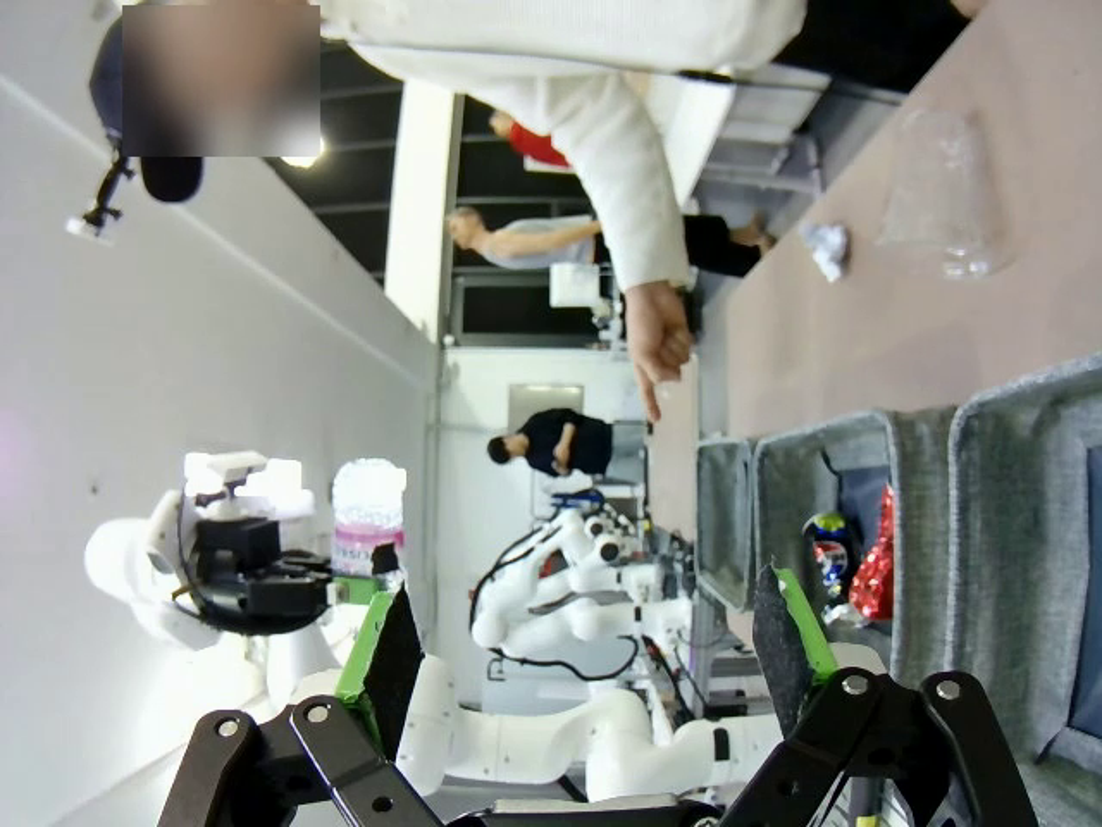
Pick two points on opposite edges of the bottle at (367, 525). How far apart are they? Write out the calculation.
Actual span ≈ 9.5 cm
Edges: (366, 575), (370, 458)
Span in the image = √((370 - 366)² + (575 - 458)²) = 117 px
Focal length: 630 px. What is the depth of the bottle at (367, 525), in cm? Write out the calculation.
Distance = focal length × actual span / span in the image = 630 × 9.5 / 117 = 51.2 cm
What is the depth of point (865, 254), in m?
0.564
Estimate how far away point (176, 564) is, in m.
0.472
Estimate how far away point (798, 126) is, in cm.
254.2
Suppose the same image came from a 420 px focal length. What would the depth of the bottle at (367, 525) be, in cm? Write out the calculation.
Distance = focal length × actual span / span in the image = 420 × 9.5 / 117 = 34.1 cm
